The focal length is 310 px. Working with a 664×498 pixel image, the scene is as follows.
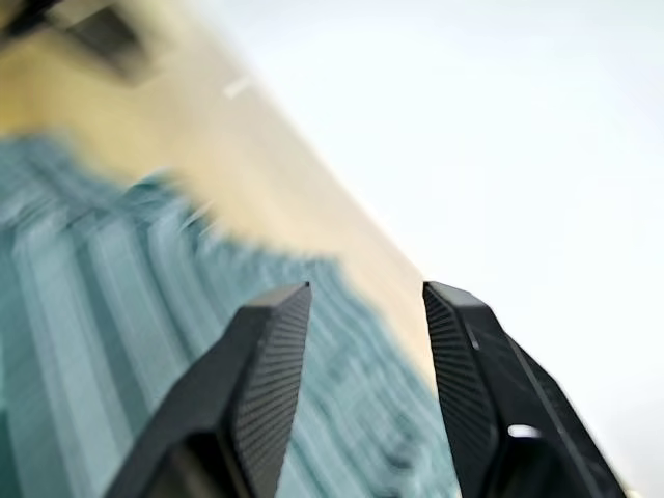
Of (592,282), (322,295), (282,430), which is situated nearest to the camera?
(282,430)

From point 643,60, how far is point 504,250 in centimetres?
39.0

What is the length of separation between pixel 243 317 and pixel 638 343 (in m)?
0.77

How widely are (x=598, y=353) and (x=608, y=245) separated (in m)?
0.21

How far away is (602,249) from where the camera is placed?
58.3 cm

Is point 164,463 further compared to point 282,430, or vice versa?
point 282,430

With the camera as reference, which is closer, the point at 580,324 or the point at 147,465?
the point at 147,465

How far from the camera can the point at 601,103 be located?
56.0 cm

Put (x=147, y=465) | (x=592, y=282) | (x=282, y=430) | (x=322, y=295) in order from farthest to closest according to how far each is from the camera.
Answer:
(x=592, y=282) → (x=322, y=295) → (x=282, y=430) → (x=147, y=465)

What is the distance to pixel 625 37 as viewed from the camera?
526 millimetres

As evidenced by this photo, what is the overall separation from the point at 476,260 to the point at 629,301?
26.7 centimetres

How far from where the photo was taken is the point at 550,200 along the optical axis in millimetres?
616

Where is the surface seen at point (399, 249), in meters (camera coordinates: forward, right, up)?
(0.756, 0.150, 0.037)

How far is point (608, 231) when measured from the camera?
1.889 feet

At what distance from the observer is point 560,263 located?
61.7cm

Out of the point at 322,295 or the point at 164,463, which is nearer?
the point at 164,463

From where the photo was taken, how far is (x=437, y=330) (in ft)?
0.28

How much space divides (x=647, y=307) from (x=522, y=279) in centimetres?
20.3

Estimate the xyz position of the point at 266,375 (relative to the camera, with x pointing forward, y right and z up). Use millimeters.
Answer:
(65, -15, -23)

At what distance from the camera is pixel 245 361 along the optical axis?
6.2cm

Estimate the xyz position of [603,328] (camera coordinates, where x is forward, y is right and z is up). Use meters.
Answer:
(0.593, 0.501, -0.120)

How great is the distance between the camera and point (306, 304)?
9.7cm

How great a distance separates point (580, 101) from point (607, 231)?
24.6 cm
